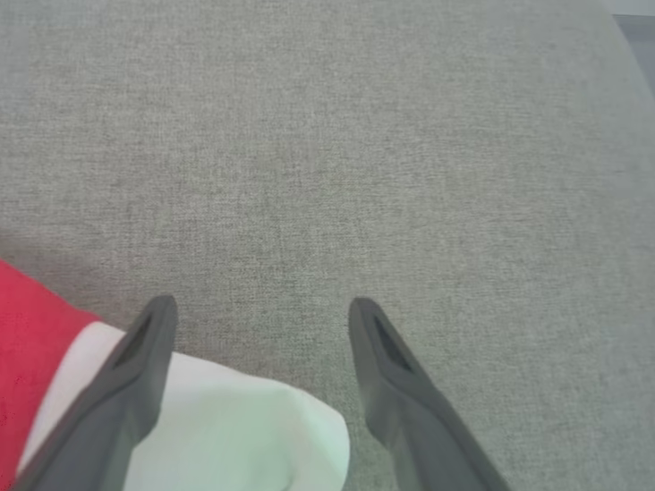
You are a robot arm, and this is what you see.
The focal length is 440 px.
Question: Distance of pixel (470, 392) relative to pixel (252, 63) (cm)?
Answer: About 16.8 centimetres

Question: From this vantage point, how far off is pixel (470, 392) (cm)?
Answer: About 17.6 centimetres

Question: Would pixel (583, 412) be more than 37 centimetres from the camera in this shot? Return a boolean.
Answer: False

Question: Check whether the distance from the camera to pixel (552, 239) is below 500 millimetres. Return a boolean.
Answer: True

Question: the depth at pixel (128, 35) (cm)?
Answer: About 19.7 centimetres

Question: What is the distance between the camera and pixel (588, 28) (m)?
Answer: About 0.278 metres

